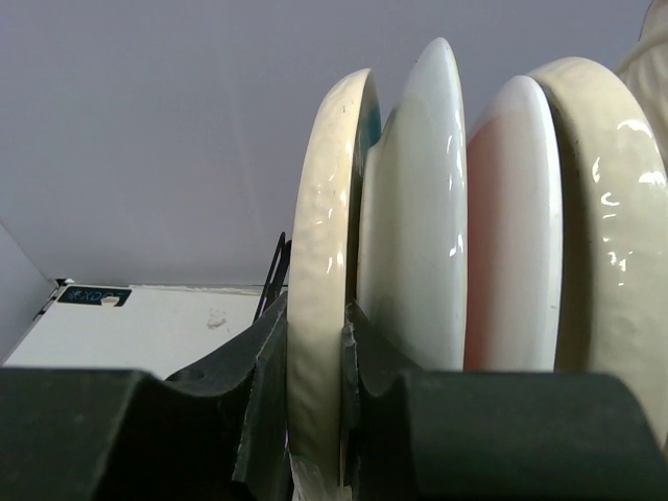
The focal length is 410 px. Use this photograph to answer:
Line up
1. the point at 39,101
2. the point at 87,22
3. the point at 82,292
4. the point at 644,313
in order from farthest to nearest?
the point at 82,292, the point at 39,101, the point at 87,22, the point at 644,313

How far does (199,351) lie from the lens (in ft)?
1.772

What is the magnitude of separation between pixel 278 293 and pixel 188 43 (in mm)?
292

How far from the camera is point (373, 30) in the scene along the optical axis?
39.0 centimetres

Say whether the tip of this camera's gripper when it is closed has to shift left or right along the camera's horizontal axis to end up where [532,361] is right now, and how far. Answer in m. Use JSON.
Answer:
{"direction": "right", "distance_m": 0.058}

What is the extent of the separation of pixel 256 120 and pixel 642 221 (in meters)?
0.419

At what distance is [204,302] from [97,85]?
12.19 inches

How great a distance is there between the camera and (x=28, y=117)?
1.564 feet

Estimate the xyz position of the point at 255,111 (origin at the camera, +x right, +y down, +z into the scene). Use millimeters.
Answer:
(-89, -162, 455)

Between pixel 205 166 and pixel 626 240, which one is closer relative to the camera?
pixel 626 240

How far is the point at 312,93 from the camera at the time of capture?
0.436 metres

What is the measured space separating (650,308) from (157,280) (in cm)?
65.9

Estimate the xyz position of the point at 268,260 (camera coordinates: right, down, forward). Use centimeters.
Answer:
(-9.7, 0.6, 60.8)

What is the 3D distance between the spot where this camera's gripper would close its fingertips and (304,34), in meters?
0.341

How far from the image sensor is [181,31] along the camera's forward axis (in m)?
0.403

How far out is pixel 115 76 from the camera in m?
0.438

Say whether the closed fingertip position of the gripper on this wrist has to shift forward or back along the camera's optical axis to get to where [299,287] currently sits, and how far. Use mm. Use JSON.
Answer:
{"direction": "back", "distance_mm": 34}

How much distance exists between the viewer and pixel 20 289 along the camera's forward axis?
62.5 cm

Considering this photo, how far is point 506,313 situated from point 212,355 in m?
0.079

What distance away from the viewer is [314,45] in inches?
15.87

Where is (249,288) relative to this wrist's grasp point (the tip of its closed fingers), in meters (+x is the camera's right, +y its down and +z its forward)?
(-0.123, 0.032, 0.477)

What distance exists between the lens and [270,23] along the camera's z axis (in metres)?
0.393

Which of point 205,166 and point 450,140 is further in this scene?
point 205,166

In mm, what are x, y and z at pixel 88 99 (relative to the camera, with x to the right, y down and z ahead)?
(-279, -178, 457)

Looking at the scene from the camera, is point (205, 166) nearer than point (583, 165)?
No

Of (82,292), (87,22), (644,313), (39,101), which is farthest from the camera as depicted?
(82,292)

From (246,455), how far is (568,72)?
0.151 metres
